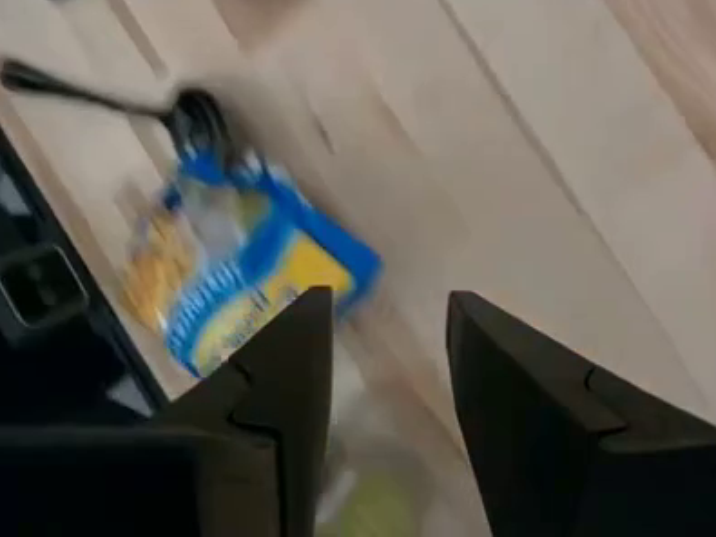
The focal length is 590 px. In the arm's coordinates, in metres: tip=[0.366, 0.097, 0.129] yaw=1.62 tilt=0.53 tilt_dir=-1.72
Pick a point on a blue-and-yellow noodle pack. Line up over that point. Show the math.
Blue-and-yellow noodle pack: pixel (234, 247)
Where the gripper would land: (544, 181)
Error right in the picture ≈ -0.115 m
Error up in the picture ≈ -0.032 m
Picture right, in the arm's axes = (cos(yaw), sin(yaw)) = (cos(1.62), sin(1.62)) = (-0.049, 0.999)
Picture up, in the arm's axes = (-sin(yaw), cos(yaw)) = (-0.999, -0.049)
Move = error right × picture right + error up × picture up = -0.115 × (-0.049, 0.999) + (-0.032) × (-0.999, -0.049) = (0.038, -0.113) m
New position = tip + move = (0.366, 0.097) + (0.038, -0.113) = (0.404, -0.016) m
Length of the move = √(0.038² + (-0.113)²) = 0.119 m
Lined up to begin with (within 0.02 m)? 0.119 ≥ 0.02, so no
